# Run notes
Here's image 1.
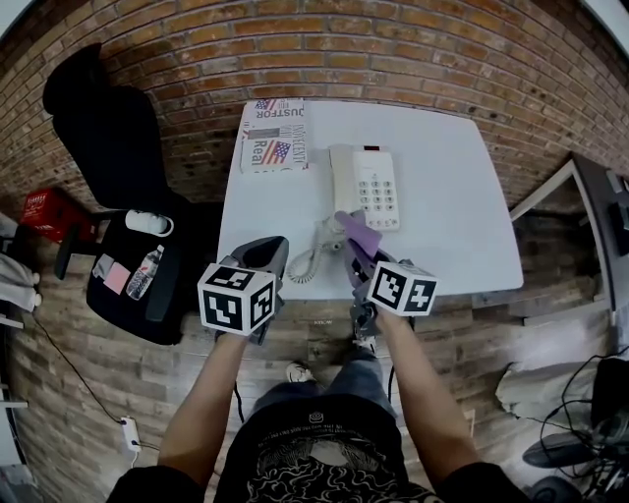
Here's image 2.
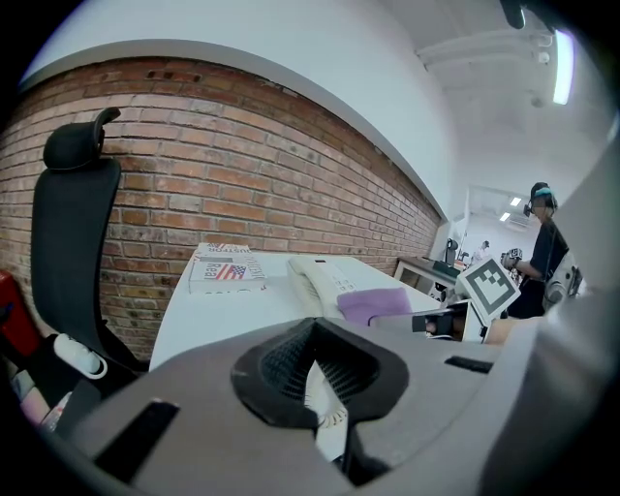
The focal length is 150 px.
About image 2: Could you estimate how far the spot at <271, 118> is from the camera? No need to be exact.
About 46 cm
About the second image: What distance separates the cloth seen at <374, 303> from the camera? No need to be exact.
About 19 cm
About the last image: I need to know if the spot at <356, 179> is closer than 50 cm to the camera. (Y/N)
N
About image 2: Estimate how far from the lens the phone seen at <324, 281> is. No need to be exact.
About 29 cm
